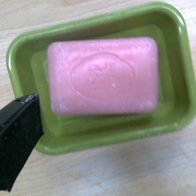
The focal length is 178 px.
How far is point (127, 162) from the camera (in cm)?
17.0
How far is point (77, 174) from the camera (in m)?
0.173
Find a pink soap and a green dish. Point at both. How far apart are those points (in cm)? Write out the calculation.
Pink soap: at (103, 75), depth ≈ 11.7 cm
Green dish: at (177, 82), depth ≈ 13.5 cm
Offset in the image plane ≈ 5.6 cm
Depth offset = 13.5 - 11.7 = 1.8 cm
Distance = √(offset in the image plane² + depth offset²) = √(5.6² + 1.8²) = 5.9 cm
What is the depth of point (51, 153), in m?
0.135
